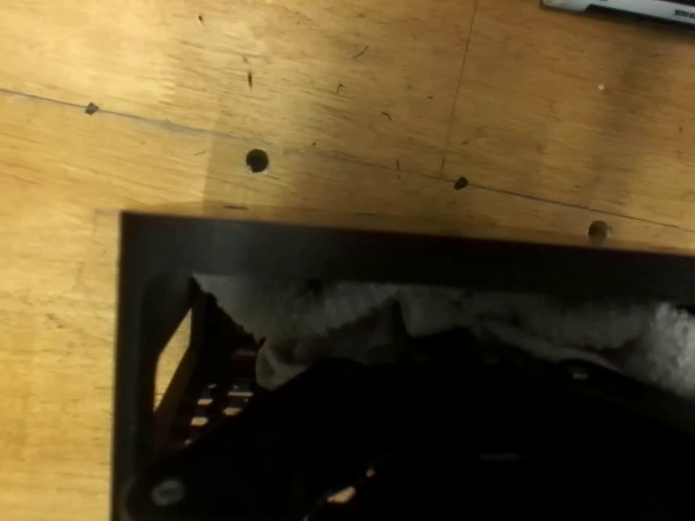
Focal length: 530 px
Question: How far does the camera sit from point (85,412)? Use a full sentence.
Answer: Along the camera's viewing axis, point (85,412) is 0.227 m out.

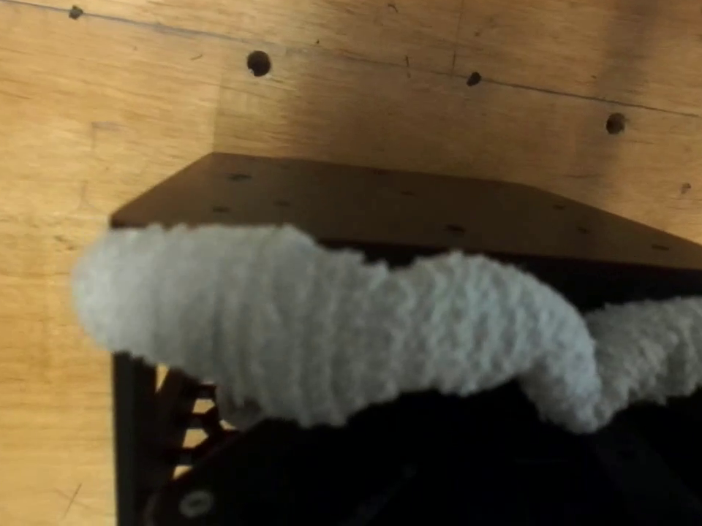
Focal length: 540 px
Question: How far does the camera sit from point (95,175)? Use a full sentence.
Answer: Along the camera's viewing axis, point (95,175) is 0.221 m out.

